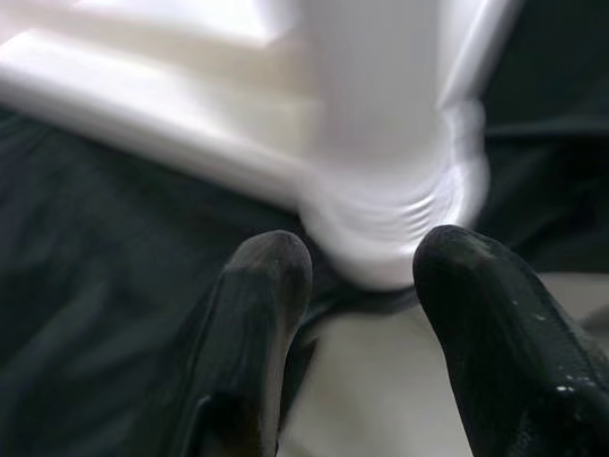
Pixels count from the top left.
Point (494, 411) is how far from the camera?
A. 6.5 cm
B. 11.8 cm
A. 6.5 cm
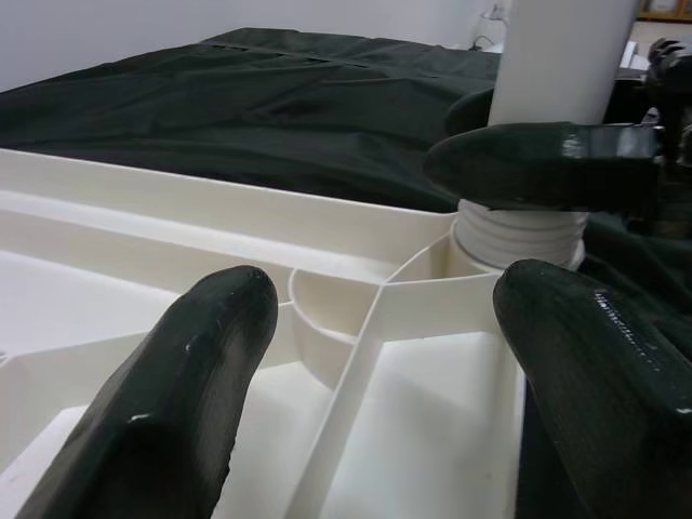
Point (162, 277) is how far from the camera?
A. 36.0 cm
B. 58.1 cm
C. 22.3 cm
C. 22.3 cm
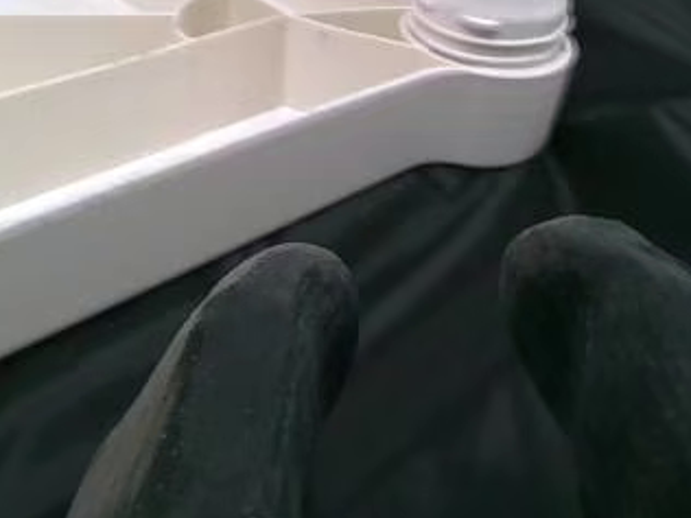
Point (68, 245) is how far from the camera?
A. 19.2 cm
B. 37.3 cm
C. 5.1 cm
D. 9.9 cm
A. 19.2 cm
